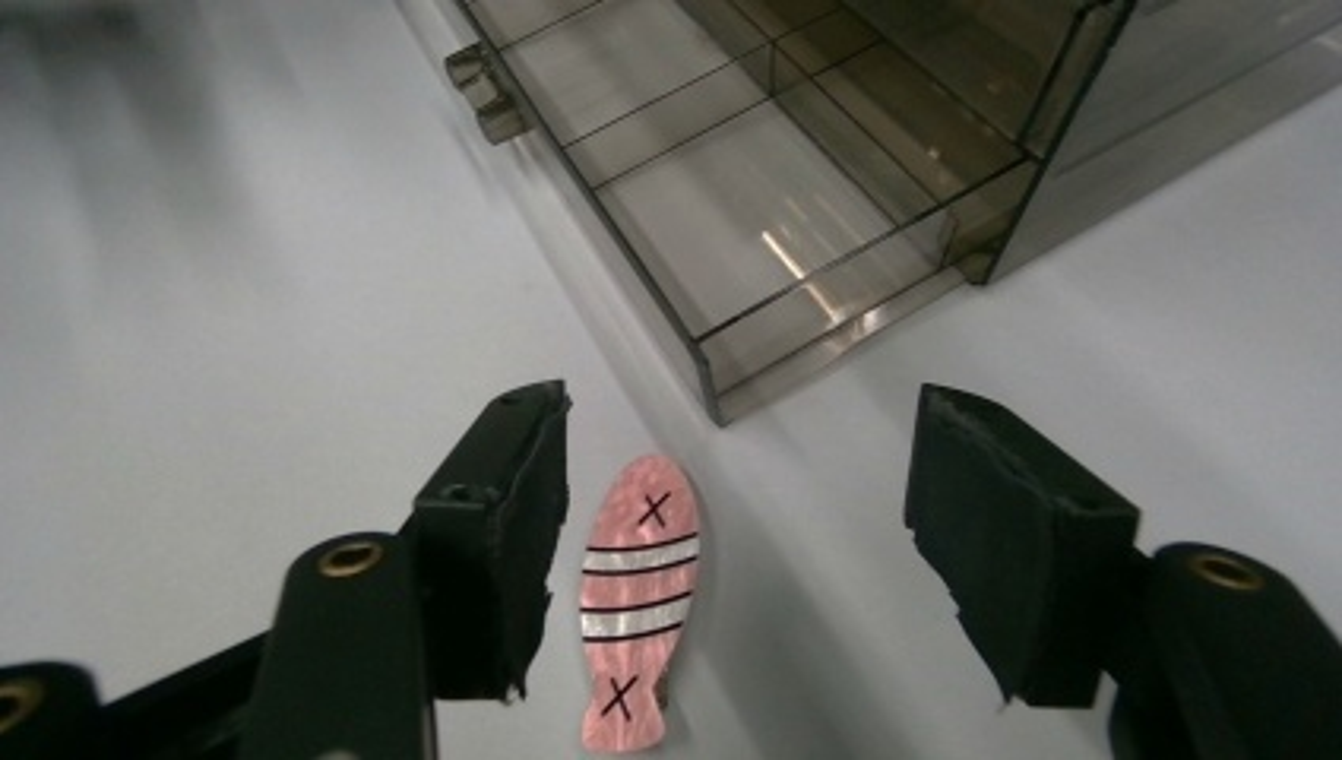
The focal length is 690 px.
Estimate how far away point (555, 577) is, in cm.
14.0
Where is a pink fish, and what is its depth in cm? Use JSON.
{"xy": [640, 562], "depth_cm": 13.6}
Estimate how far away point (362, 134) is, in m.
0.211
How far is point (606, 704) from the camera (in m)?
0.123
